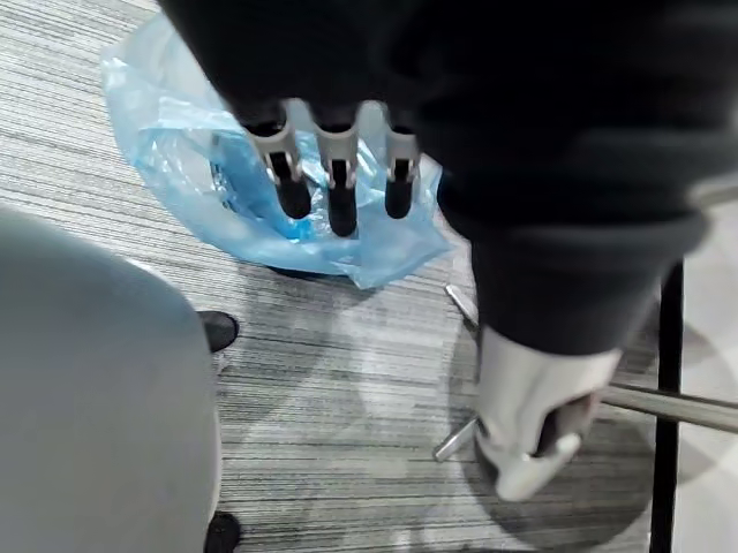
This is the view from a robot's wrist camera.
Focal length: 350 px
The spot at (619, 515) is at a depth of 78.4 cm.
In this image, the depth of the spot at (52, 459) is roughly 12.5 cm.
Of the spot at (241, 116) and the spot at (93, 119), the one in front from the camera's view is the spot at (241, 116).
